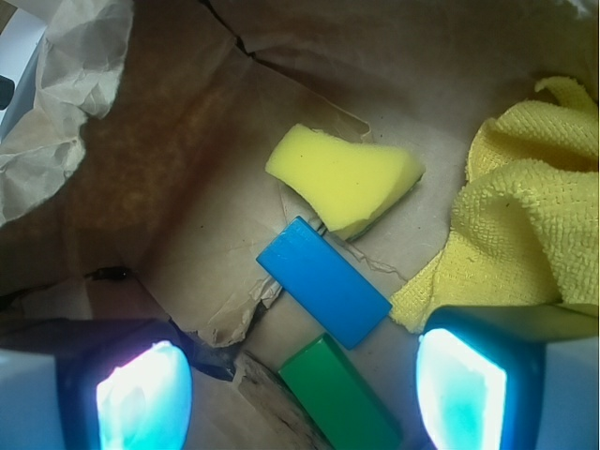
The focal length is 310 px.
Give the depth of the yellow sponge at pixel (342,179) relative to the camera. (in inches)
Looks like 5.0 in.
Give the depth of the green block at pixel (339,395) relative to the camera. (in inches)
Looks like 5.7 in.
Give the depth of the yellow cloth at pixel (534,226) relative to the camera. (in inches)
Looks like 3.9 in.
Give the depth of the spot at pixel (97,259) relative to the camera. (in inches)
Looks like 6.4 in.
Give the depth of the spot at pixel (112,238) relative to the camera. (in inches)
Looks like 6.8 in.
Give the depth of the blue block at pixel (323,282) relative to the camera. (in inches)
Looks like 5.6 in.
